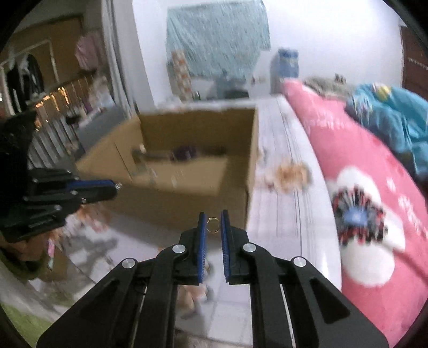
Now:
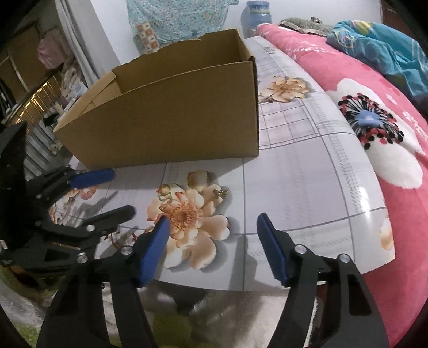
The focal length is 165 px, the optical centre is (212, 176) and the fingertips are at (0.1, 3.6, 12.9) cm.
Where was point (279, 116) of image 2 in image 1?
[273, 210]
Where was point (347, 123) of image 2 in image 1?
[333, 221]
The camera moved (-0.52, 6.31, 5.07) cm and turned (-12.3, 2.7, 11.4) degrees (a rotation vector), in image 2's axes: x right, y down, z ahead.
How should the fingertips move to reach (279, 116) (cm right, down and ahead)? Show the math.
In image 1: (273, 210)
Lens distortion: too large to triangulate
Estimated depth ≈ 20.5 cm
Right of the camera ≈ 9.5 cm
Down from the camera ≈ -8.5 cm
Offset = (right, down, depth) − fingertips = (9.5, -8.5, 20.5) − (0.1, 3.6, 12.9) = (9.4, -12.1, 7.6) cm
Between the fingers? no
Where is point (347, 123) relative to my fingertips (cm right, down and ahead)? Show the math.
In image 1: (333, 221)
Lens distortion: too large to triangulate
Estimated depth ≈ 15.8 cm
Right of the camera ≈ 18.5 cm
Down from the camera ≈ -7.4 cm
Offset = (right, down, depth) − fingertips = (18.5, -7.4, 15.8) − (0.1, 3.6, 12.9) = (18.4, -11.0, 2.9) cm
Between the fingers? no
